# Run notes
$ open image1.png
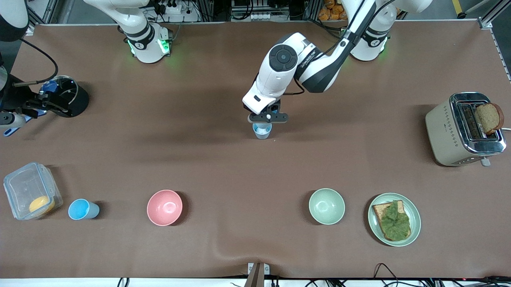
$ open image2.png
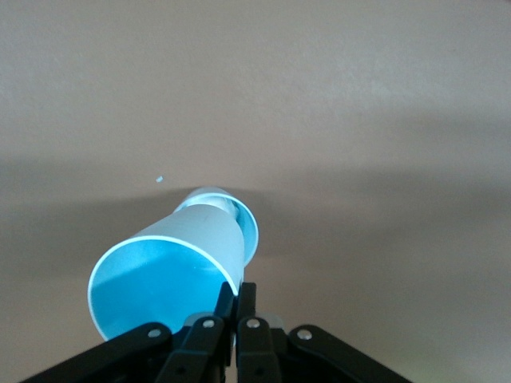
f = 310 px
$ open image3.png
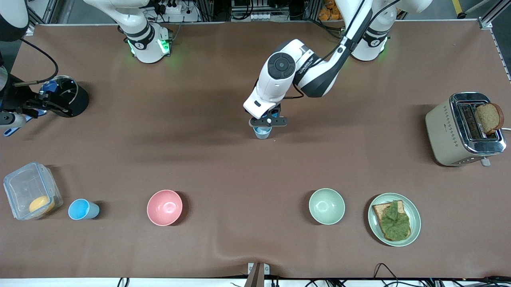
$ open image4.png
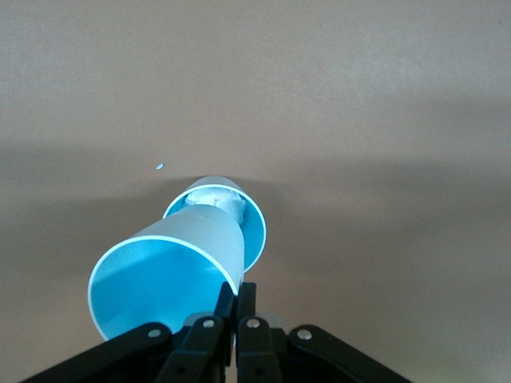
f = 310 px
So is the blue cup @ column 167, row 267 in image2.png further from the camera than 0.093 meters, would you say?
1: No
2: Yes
2
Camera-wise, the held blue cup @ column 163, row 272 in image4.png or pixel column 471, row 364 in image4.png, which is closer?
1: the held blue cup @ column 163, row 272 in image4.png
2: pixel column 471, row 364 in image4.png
1
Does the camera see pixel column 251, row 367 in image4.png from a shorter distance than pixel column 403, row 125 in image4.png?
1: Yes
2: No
1
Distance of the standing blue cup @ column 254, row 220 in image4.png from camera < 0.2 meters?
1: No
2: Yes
1
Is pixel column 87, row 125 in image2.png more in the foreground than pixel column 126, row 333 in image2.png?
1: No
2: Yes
1
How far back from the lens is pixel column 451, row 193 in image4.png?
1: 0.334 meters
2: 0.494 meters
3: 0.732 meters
1
